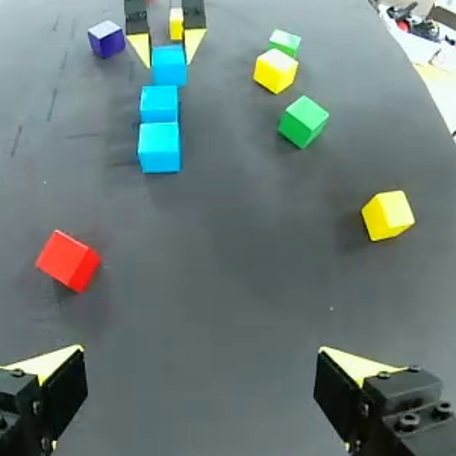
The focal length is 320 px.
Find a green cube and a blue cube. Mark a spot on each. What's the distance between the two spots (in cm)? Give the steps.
Green cube: at (303, 118), depth ≈ 24.6 cm
Blue cube: at (159, 144), depth ≈ 23.3 cm
Difference across the image ≈ 12.1 cm
Depth difference = 24.6 - 23.3 = 1.3 cm
Total distance = sqrt(difference across the image^2 + depth difference^2) = sqrt(12.1^2 + 1.3^2) = 12.2 cm
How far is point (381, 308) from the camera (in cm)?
22.1
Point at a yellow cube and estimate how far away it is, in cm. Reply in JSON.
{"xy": [388, 217], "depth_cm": 21.5}
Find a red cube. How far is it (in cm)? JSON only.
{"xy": [68, 259], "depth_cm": 20.2}
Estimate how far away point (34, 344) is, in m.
0.208
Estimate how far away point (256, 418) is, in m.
0.194
